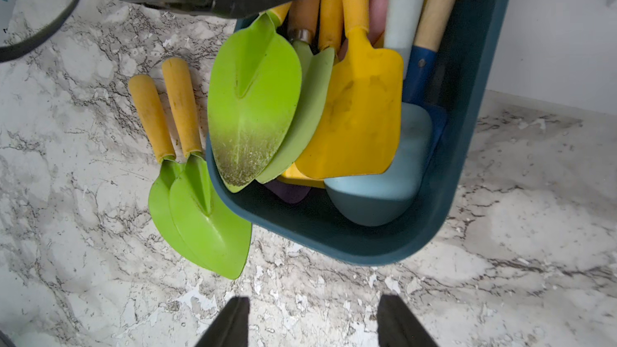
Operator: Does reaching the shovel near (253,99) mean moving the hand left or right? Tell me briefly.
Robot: The shovel near (253,99)? left.
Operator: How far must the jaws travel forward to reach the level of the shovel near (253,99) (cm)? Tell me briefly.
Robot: Roughly 9.4 centimetres.
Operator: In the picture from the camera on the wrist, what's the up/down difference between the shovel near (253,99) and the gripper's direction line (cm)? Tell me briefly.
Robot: 4.4 centimetres up.
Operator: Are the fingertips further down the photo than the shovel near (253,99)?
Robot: Yes.
